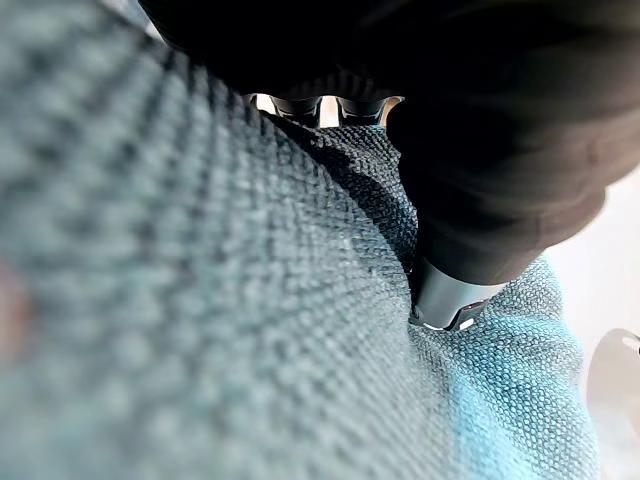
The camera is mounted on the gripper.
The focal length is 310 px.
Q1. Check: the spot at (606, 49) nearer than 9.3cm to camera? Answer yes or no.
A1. Yes.

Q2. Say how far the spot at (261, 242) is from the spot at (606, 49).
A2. About 5.2cm apart.

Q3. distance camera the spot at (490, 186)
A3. Approximately 5.2cm.

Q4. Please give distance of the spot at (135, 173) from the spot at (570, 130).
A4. Looks like 6.0cm.

